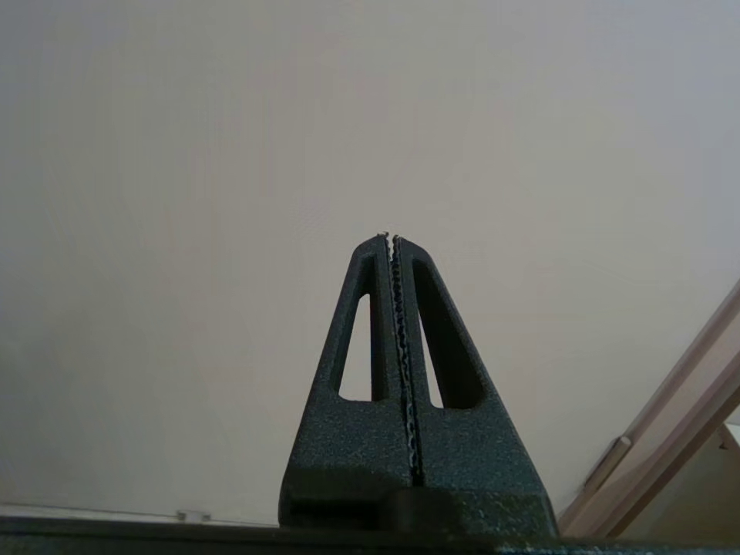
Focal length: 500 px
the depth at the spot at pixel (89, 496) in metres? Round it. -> Looks like 0.81 m.
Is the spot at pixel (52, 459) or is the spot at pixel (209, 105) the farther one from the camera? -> My answer is the spot at pixel (52, 459).
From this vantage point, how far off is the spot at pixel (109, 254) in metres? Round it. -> The spot at pixel (109, 254) sits about 0.52 m away.
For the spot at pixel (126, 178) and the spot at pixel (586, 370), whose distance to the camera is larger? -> My answer is the spot at pixel (586, 370).
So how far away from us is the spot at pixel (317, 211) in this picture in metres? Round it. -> About 0.49 m.
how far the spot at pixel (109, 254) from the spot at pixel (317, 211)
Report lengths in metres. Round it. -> ~0.24 m
